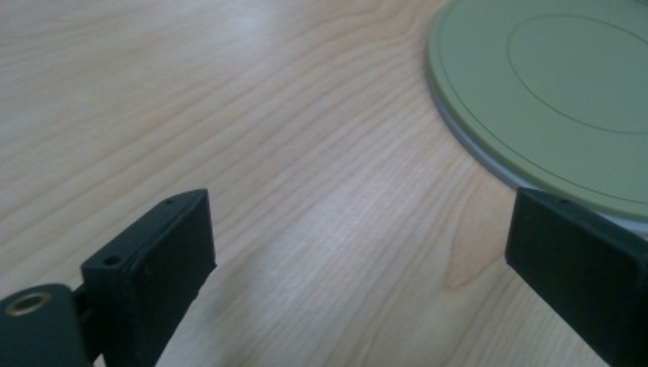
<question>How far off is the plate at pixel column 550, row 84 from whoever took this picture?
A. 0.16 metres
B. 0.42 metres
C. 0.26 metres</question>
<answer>A.</answer>
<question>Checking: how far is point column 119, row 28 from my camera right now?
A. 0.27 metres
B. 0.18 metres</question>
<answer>B.</answer>
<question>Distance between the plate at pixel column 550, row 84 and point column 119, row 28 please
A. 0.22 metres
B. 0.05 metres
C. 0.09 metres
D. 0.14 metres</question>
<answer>A.</answer>
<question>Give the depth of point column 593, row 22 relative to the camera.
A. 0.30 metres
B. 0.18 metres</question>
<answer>B.</answer>
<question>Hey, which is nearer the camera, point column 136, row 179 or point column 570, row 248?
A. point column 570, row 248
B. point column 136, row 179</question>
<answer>A.</answer>
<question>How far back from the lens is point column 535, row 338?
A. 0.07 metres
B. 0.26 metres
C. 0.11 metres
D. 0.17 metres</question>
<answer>C.</answer>
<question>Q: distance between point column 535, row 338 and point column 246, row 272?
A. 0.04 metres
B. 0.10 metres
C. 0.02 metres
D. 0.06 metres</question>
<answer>B.</answer>
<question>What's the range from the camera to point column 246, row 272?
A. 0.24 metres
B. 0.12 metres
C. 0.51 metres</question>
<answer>B.</answer>
